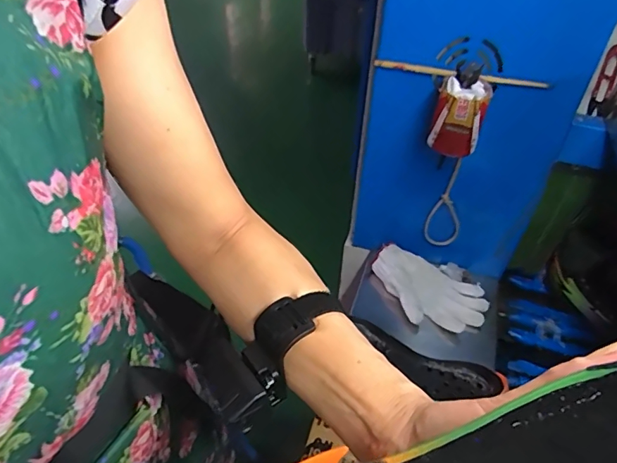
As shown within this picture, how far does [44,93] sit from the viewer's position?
0.19m

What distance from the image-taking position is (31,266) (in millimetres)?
184

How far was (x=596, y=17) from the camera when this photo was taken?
58.2 centimetres

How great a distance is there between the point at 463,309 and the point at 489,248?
0.437 feet

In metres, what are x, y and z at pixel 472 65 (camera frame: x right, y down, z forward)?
(0.218, -0.214, 0.631)

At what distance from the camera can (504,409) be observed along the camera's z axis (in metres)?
0.20

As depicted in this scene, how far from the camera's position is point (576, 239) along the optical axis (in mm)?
771

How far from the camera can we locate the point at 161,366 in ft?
1.31

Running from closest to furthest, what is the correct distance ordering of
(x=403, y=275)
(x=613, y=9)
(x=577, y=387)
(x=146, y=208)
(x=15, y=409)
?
(x=577, y=387) < (x=15, y=409) < (x=146, y=208) < (x=613, y=9) < (x=403, y=275)

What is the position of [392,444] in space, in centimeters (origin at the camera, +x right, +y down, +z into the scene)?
(4.5, 11.3, 23.7)

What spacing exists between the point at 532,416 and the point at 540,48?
1.961 ft

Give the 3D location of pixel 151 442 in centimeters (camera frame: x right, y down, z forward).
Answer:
(-11.6, 15.9, 34.8)

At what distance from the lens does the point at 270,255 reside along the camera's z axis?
1.145 ft

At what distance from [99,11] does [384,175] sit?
2.037 ft

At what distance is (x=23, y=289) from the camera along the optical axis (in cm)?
18.3

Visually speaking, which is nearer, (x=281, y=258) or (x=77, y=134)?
(x=77, y=134)

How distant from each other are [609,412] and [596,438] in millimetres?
12

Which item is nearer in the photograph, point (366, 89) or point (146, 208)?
point (146, 208)

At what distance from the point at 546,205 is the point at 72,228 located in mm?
717

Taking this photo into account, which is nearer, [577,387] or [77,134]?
[577,387]

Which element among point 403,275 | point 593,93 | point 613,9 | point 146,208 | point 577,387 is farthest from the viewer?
point 403,275

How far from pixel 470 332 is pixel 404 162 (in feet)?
0.98

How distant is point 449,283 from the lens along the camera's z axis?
0.79m
